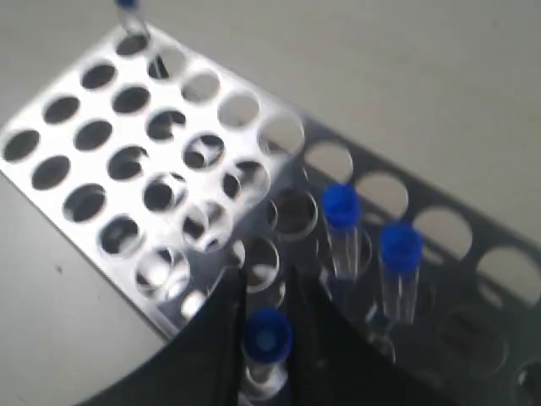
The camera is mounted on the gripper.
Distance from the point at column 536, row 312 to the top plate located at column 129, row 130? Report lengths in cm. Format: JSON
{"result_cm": 18.6}

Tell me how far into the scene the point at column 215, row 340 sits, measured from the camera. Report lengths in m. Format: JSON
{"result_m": 0.079}

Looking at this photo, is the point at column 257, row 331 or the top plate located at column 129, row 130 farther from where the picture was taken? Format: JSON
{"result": "top plate located at column 129, row 130"}

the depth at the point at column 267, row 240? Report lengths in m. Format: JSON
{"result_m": 0.170}

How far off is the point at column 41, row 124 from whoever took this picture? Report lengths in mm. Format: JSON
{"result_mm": 215}

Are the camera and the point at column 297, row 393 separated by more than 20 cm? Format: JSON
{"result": false}

